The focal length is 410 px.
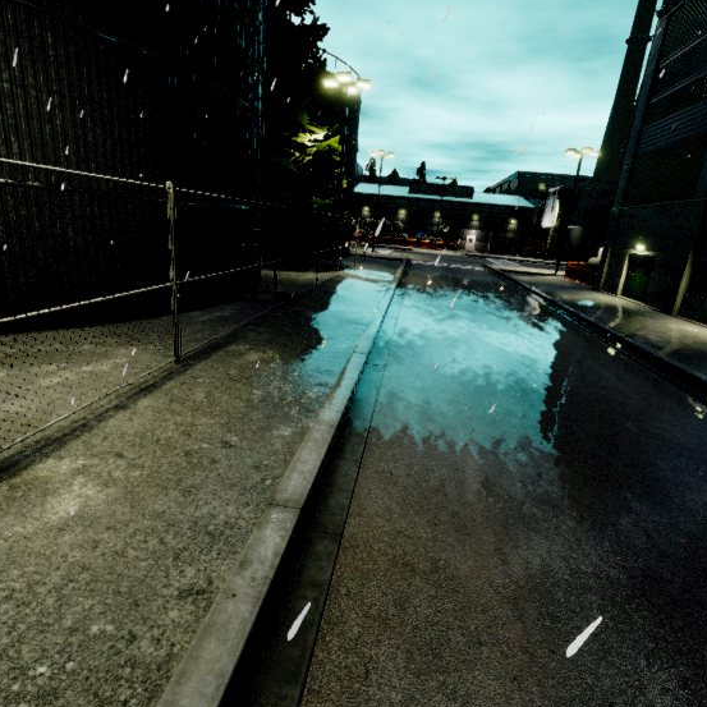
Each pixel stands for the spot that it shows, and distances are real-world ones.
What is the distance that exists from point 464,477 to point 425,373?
12.1ft

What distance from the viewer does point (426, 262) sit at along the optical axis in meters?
37.6

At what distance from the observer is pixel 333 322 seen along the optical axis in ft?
41.6

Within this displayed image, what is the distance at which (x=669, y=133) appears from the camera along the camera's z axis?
66.8 ft

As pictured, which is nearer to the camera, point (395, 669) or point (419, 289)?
point (395, 669)

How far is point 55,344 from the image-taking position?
816 cm

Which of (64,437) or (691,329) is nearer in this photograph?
(64,437)

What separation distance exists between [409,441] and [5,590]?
14.3ft

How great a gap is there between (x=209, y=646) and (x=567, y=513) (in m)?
3.84

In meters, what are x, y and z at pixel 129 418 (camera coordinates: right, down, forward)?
(-3.05, 0.88, 5.71)

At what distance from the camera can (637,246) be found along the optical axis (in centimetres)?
2227

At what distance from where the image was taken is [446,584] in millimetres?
3560

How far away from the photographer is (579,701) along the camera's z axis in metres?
2.75

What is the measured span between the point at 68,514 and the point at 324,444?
2.61m

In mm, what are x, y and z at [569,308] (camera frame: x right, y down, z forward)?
(9048, -1894, 16828)

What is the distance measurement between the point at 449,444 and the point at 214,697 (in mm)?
4156

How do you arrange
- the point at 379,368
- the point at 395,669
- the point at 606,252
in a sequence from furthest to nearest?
the point at 606,252
the point at 379,368
the point at 395,669

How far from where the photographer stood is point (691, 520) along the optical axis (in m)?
4.63

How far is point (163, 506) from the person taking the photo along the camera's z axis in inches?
172

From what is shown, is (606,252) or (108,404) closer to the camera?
(108,404)

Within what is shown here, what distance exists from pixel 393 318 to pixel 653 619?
10366 millimetres

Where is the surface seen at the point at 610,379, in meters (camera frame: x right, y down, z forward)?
(5.92, 0.57, 9.29)

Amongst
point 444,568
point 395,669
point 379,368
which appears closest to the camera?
point 395,669
